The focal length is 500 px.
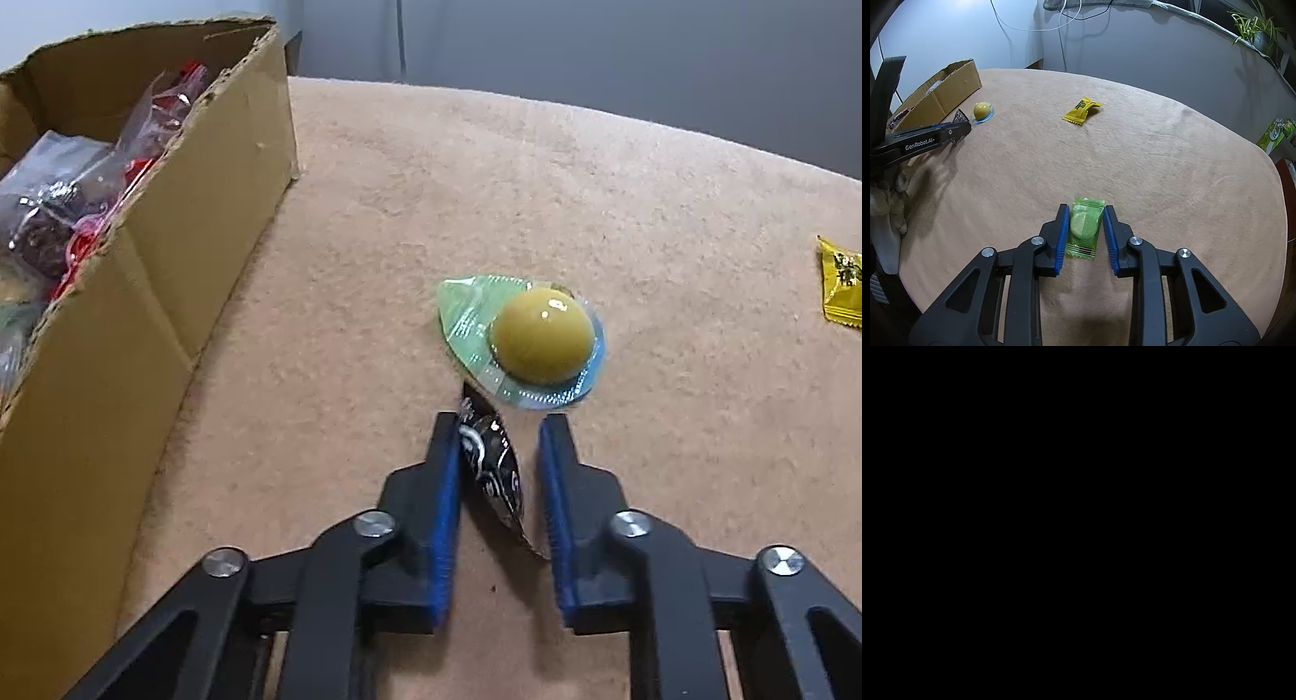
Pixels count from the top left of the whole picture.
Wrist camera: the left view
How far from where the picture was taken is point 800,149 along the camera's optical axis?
53.8cm

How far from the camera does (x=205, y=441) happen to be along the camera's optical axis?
124 millimetres

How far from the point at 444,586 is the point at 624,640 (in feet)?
0.18

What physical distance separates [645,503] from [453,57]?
0.61 metres

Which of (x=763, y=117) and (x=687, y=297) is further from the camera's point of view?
(x=763, y=117)

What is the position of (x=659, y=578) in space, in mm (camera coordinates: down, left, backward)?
(36, -33, -65)

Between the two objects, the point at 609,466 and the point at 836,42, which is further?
the point at 836,42

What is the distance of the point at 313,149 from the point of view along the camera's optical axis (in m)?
0.19

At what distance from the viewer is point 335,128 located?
0.20 metres

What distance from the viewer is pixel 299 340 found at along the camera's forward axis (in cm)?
14.3

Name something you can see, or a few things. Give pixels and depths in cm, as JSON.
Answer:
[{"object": "black snack packet", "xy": [492, 472], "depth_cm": 11.0}, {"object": "cardboard box", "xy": [131, 281], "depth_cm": 9.0}, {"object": "yellow jelly cup", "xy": [541, 343], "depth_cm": 12.6}]

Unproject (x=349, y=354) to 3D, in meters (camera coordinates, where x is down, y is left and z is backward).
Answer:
(0.001, 0.023, -0.141)

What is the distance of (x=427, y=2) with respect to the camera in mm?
509

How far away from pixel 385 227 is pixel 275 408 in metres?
0.07

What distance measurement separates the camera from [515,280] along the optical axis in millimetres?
155

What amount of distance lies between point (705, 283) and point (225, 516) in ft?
0.55

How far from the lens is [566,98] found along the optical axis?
1.905 ft

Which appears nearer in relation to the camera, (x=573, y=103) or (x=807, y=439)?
(x=807, y=439)
